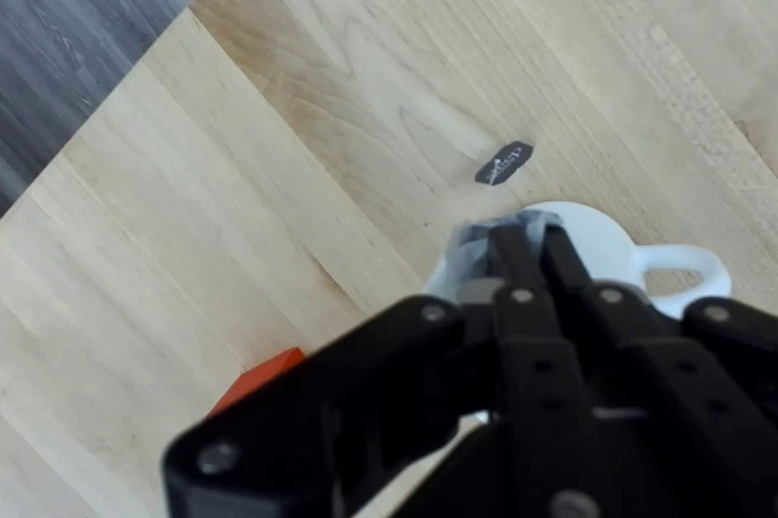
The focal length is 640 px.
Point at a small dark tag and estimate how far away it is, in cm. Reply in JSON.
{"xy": [504, 164], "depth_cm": 31.4}
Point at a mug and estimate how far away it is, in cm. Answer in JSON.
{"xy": [595, 233], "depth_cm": 28.4}
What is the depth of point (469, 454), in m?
0.089
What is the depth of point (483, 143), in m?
0.313
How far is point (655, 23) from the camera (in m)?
0.277
